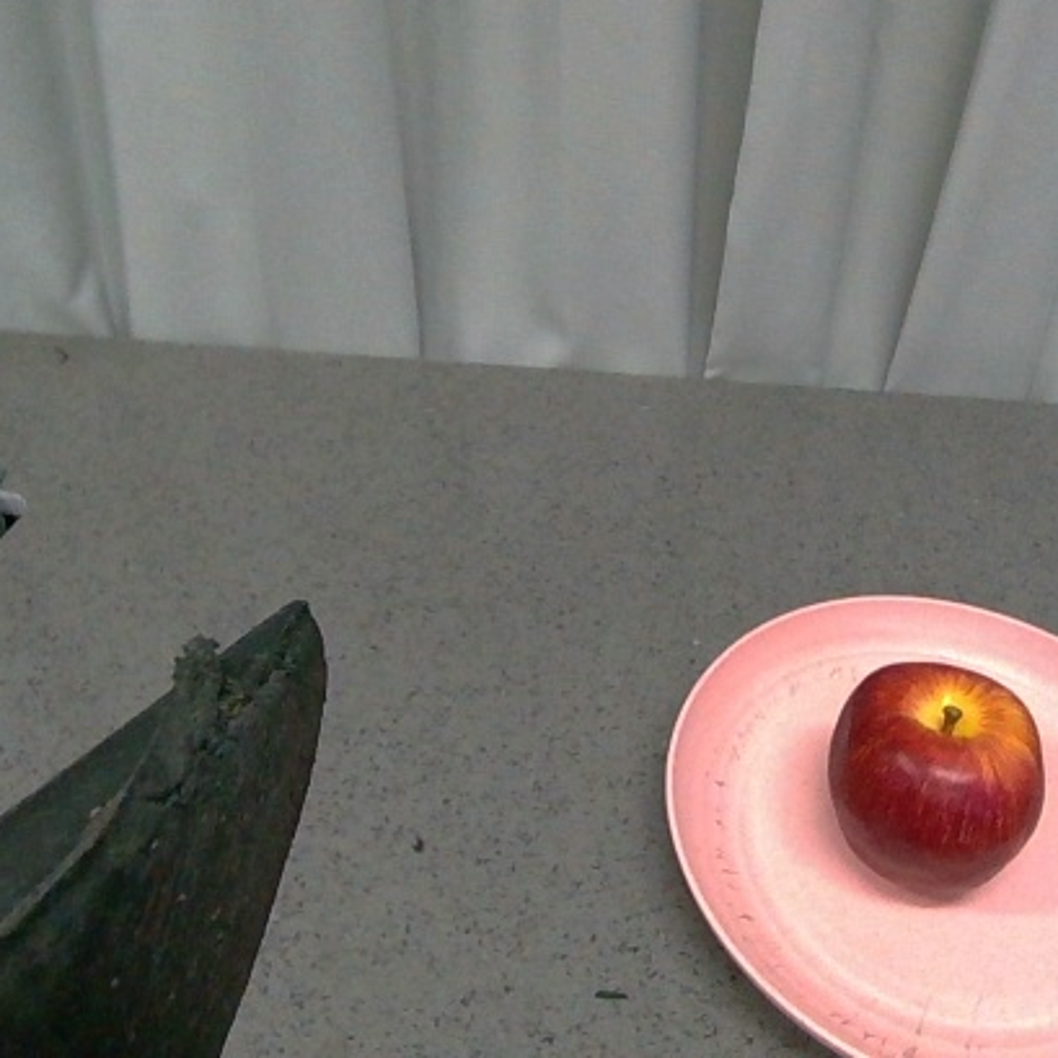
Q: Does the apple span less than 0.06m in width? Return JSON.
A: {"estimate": false}
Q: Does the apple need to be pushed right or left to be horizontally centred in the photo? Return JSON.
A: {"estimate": "left"}
